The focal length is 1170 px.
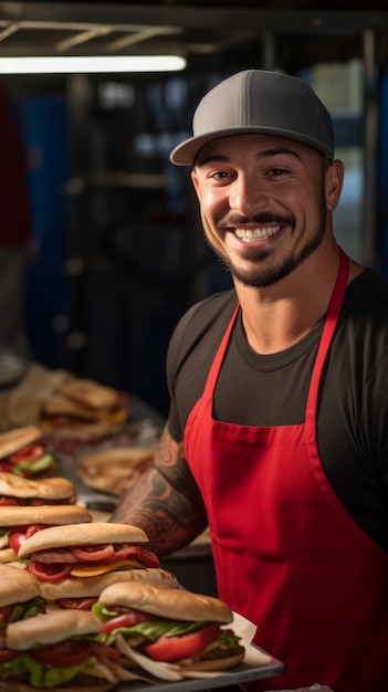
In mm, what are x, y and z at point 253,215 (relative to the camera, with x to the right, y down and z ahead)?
(129, -283, 2537)

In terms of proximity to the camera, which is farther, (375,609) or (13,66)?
(13,66)

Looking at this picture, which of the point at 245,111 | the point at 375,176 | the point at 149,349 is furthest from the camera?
the point at 149,349

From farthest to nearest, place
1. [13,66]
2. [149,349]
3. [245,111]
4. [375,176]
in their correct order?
[149,349], [375,176], [13,66], [245,111]

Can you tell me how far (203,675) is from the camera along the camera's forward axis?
196 cm

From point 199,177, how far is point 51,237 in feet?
21.5

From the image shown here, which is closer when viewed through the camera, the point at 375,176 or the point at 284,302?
the point at 284,302

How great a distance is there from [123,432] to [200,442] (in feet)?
6.00

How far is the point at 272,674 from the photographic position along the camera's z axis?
2.02 m

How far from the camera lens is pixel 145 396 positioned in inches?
306

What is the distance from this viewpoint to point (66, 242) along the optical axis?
9.11m

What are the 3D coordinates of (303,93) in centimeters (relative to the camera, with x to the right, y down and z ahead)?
(24, -55, 258)

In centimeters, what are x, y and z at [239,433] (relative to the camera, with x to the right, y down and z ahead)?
(10, 20, 266)

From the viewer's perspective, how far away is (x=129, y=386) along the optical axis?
26.5 ft

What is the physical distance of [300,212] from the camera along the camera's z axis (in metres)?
2.56

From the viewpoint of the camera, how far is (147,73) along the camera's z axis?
3846 millimetres

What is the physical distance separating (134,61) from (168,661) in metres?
2.13

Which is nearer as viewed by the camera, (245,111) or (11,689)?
(11,689)

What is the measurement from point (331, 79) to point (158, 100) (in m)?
1.18

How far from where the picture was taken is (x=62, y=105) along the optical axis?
358 inches

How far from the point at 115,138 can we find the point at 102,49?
4.40 m

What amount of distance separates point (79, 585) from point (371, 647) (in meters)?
0.74

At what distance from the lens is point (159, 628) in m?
2.01
